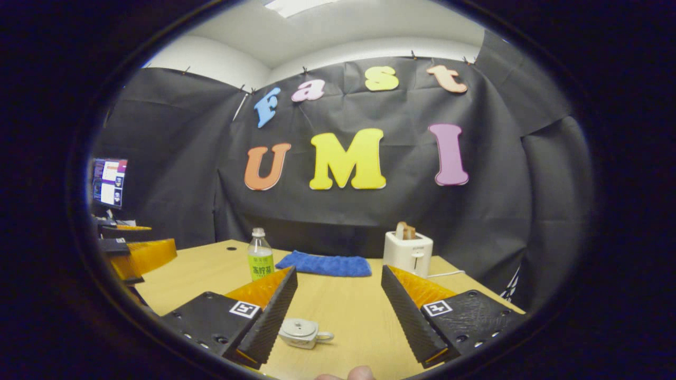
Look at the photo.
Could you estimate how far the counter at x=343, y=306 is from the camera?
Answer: ~337 millimeters
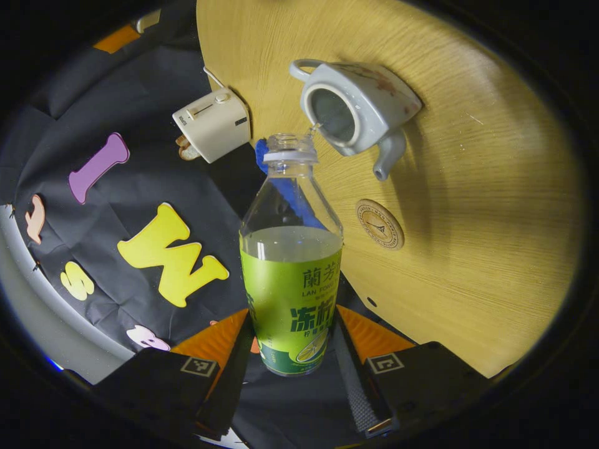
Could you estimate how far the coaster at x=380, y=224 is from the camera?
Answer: ~291 millimeters
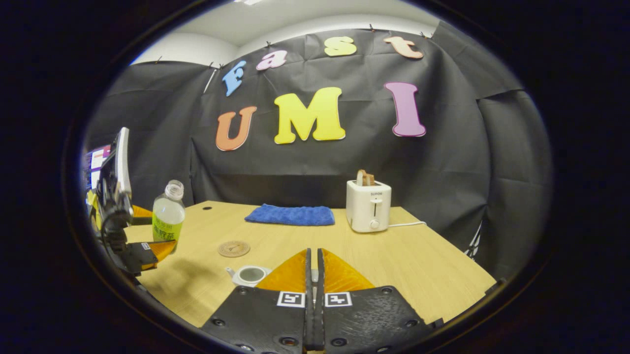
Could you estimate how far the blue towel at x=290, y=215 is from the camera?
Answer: ~617 millimeters
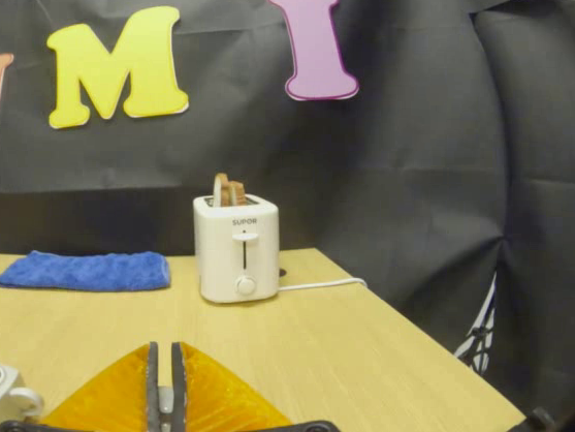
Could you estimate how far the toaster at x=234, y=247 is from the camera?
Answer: ~479 millimeters
